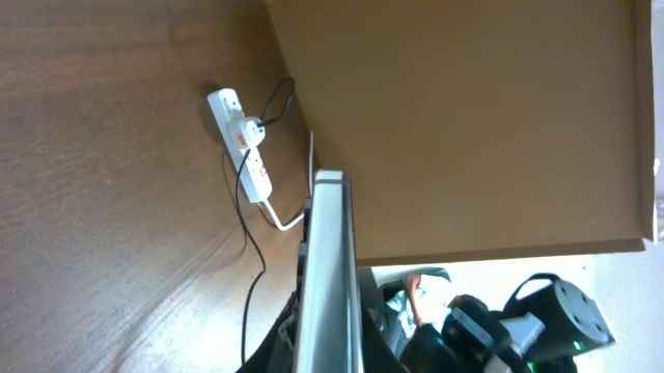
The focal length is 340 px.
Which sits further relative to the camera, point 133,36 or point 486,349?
point 133,36

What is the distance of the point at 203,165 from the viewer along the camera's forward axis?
0.520 m

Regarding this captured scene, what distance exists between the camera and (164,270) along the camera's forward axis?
414 mm

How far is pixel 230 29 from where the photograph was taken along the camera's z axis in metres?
0.672

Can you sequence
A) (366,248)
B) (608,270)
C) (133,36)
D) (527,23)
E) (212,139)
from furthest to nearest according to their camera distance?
(608,270)
(366,248)
(527,23)
(212,139)
(133,36)

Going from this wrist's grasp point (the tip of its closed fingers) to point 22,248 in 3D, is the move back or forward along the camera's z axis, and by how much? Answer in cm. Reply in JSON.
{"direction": "forward", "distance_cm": 18.8}

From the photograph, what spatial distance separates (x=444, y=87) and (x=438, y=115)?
0.070m

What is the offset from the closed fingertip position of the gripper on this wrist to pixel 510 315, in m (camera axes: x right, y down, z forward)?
(0.171, 0.089, 0.224)

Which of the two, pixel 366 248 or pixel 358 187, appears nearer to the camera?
pixel 358 187

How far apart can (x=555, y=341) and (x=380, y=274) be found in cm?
256.2

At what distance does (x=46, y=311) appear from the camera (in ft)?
0.953

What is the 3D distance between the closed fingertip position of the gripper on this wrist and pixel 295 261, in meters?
0.657

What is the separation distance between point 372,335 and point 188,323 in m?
0.439

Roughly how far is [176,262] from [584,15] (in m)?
0.897

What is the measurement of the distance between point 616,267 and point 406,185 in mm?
2447

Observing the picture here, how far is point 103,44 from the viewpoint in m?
0.395

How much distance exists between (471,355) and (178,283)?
349mm

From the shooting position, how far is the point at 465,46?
774 mm

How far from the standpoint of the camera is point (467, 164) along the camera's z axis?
878 millimetres

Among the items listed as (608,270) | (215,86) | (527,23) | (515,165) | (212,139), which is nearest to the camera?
(212,139)

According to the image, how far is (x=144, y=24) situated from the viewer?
0.461m

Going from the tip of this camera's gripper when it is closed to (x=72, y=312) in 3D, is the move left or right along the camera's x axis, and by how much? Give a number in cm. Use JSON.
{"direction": "left", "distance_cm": 24.1}

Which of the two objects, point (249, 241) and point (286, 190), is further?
point (286, 190)

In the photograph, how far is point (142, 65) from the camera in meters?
0.443

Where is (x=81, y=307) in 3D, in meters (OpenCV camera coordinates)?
(-0.238, 0.114, 0.317)

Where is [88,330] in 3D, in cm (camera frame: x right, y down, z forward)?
(-23.3, 13.7, 31.8)

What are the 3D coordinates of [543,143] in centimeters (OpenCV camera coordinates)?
(50.9, -10.5, 80.9)
